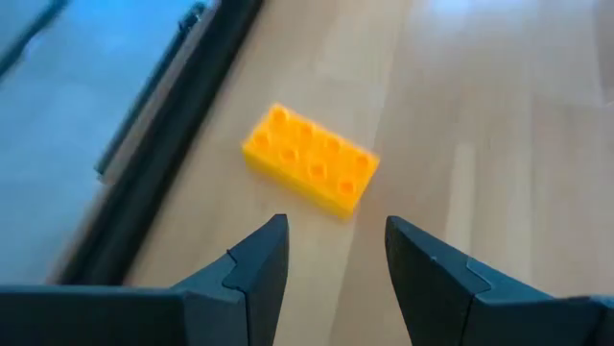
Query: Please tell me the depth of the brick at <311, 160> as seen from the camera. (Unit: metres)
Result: 0.164 m
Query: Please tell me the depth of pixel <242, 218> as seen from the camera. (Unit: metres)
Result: 0.163 m
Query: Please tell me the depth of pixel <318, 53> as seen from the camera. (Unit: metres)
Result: 0.216 m
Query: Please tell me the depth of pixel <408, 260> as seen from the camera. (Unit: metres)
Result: 0.085 m
